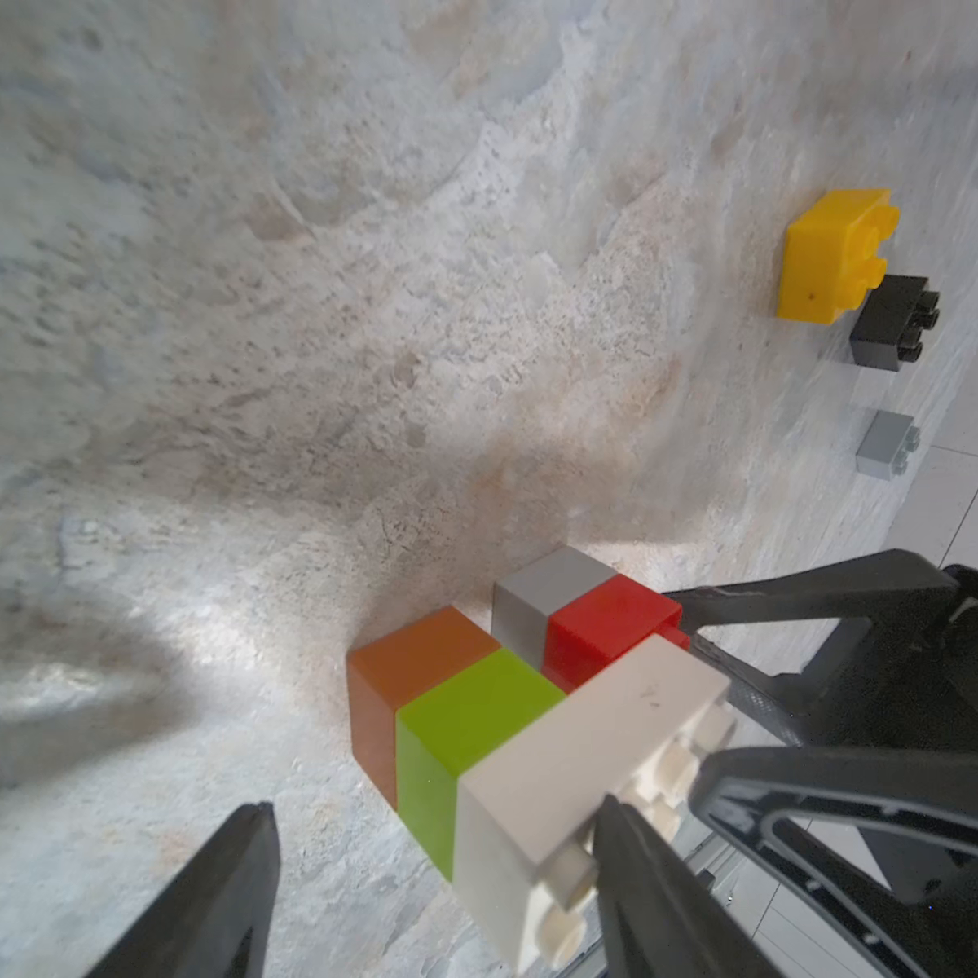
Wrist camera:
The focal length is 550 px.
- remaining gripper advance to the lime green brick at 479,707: 19 mm.
